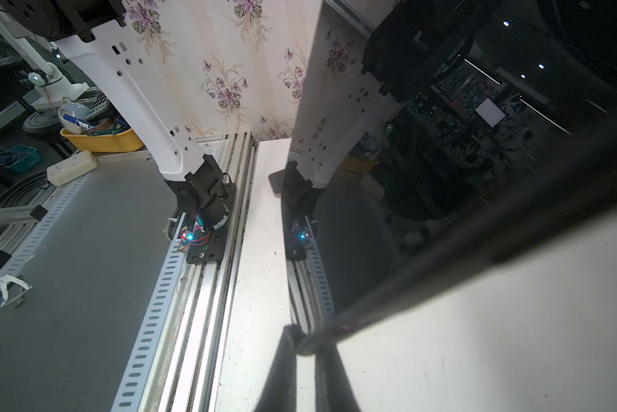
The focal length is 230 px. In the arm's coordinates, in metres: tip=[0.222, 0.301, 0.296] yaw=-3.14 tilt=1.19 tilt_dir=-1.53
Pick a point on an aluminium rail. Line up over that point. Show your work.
Aluminium rail: pixel (197, 290)
Spot straight below the gripper: (324, 400)
Gap right in the picture: about -0.223 m
Gap up in the picture: about 0.153 m
Picture right, in the arm's axes = (cos(yaw), sin(yaw)) = (cos(-3.14), sin(-3.14)) = (-1.000, -0.002)
Picture up, in the arm's axes = (-sin(yaw), cos(yaw)) = (0.002, -1.000)
Move = gap right * picture right + gap up * picture up = -0.223 * (-1.000, -0.002) + 0.153 * (0.002, -1.000) = (0.223, -0.153) m
Target = tip + move = (0.222, 0.301) + (0.223, -0.153) = (0.445, 0.148) m
Distance to move = sqrt(0.223^2 + (-0.153)^2) = 0.270 m
Lined up already (within 0.02 m)? 0.270 >= 0.02, so no
